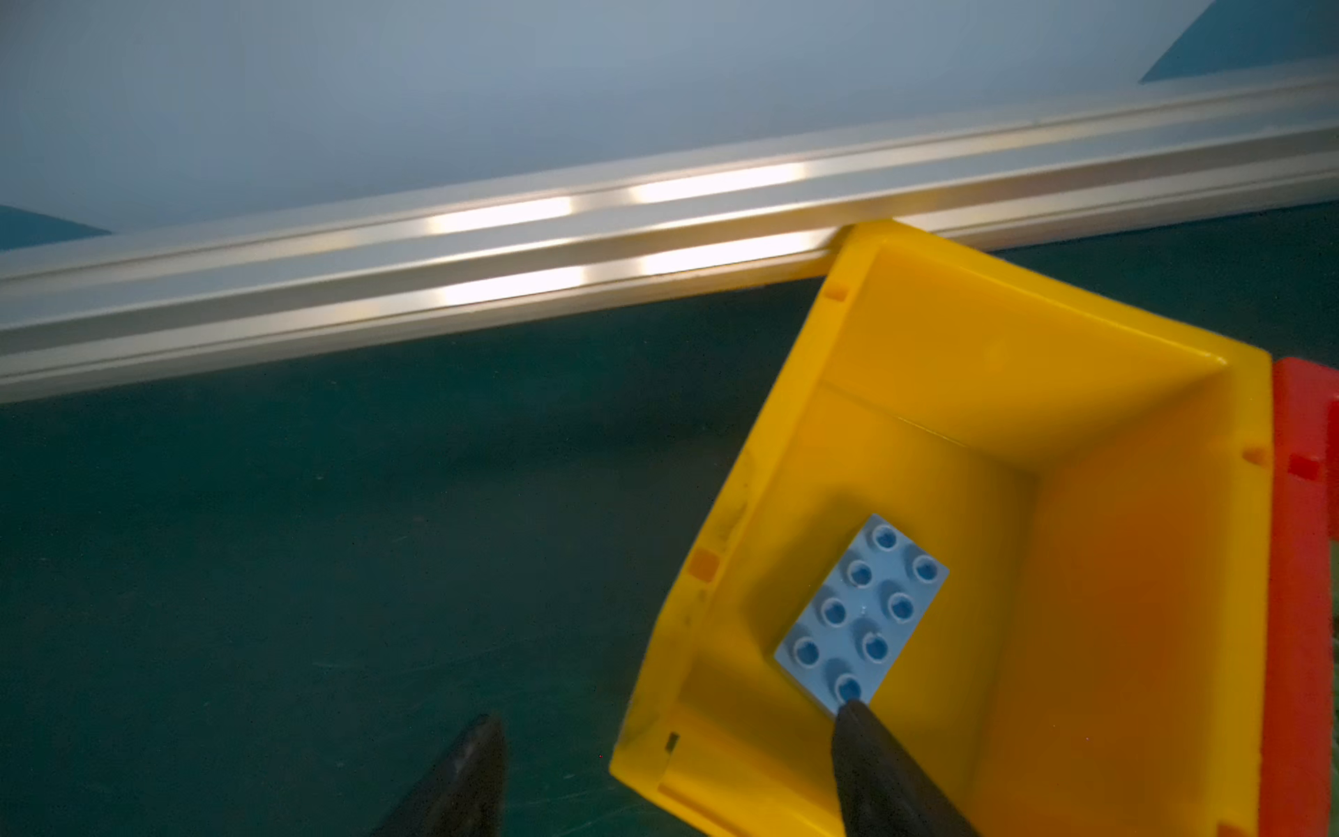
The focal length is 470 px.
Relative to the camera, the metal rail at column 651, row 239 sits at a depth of 6.6 inches.
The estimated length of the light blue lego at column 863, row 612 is 2.3 inches.
